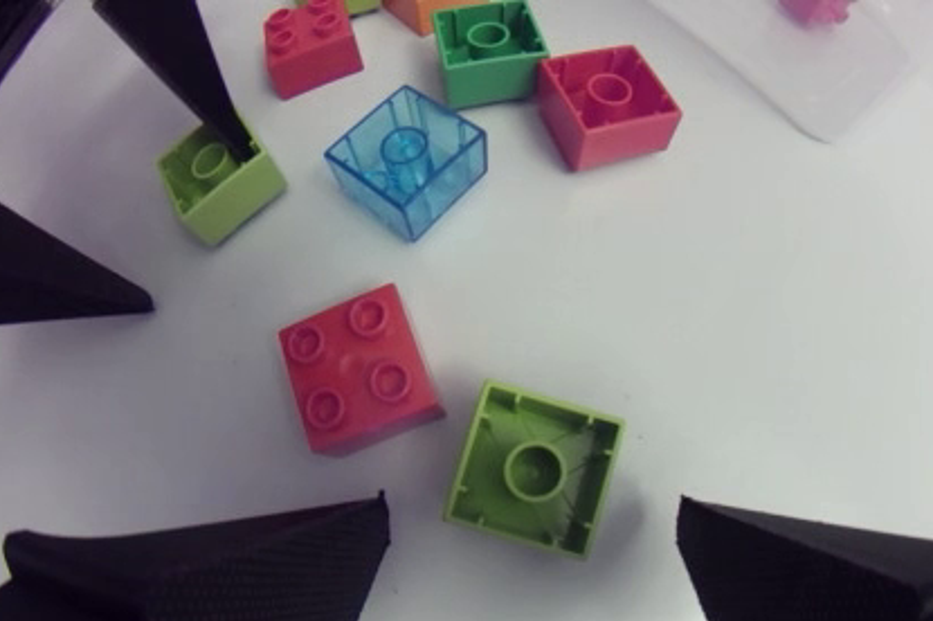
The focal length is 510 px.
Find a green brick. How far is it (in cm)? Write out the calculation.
Position in the image: (542, 446)
Endpoints: (463, 448), (605, 491)
Size in the image = √((605 − 463)² + (491 − 448)²) = 148 px
True size ≈ 3.2 cm
Distance = focal length × true size / size in the image = 510 × 3.2 / 148 = 11.0 cm
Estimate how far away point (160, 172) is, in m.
0.114
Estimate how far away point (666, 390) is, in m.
0.133
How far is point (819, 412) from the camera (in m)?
0.135
